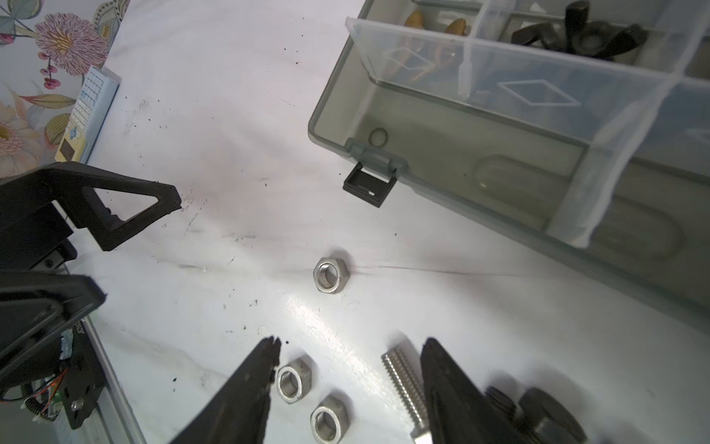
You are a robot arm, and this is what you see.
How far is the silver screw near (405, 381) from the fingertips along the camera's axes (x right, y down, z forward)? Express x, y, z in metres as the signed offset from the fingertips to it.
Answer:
0.036, 0.045, 0.055
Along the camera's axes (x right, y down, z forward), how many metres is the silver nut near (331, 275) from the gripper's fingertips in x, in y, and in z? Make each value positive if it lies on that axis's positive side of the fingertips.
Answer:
-0.011, -0.004, 0.098
